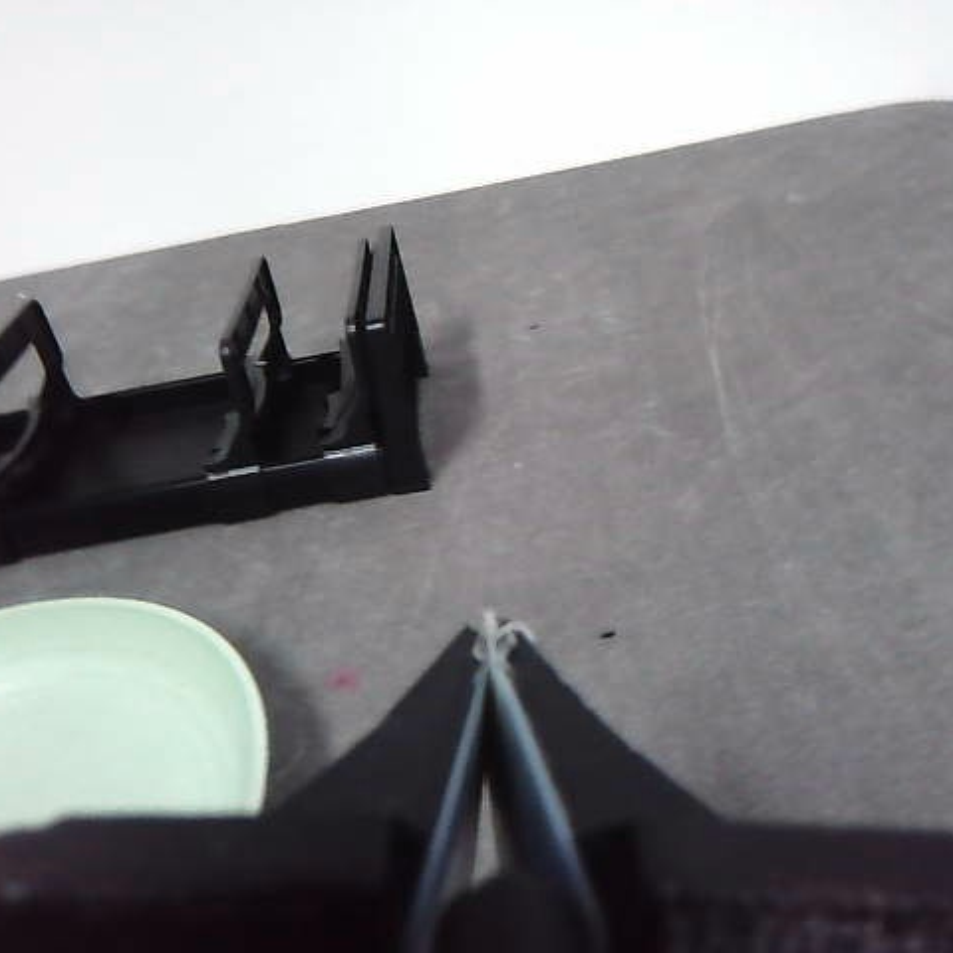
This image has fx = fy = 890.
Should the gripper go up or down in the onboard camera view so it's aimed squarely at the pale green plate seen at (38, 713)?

down

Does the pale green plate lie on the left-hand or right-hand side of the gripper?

left

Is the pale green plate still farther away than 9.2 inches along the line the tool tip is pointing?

no

